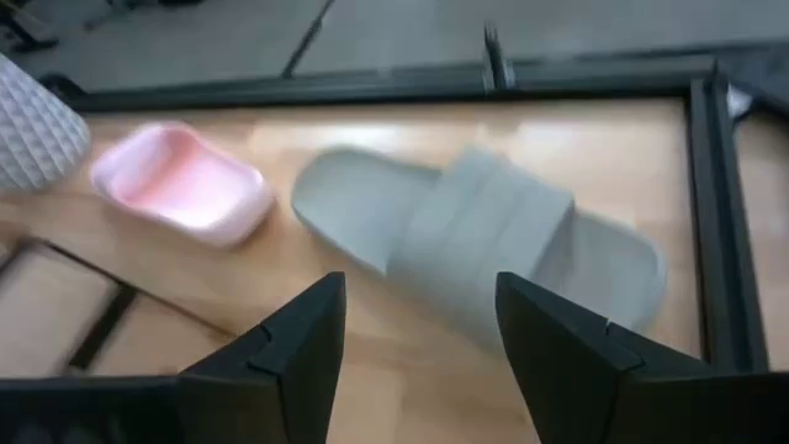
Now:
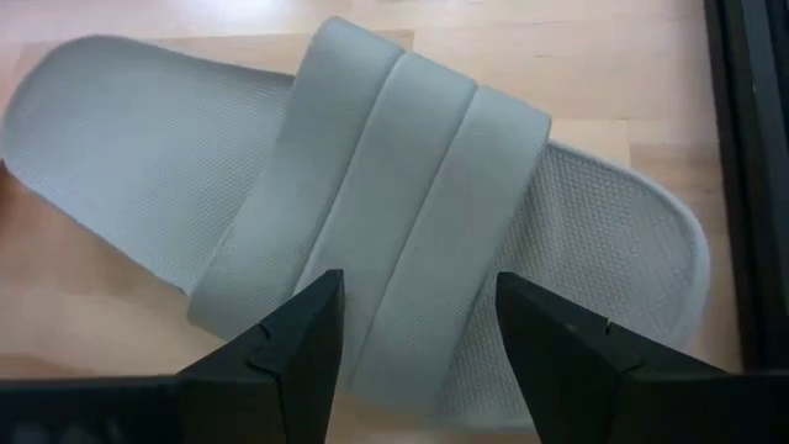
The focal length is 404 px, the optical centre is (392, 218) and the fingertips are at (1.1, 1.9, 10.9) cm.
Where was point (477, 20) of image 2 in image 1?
[546, 148]
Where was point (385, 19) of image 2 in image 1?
[492, 145]
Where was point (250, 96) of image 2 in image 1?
[419, 180]
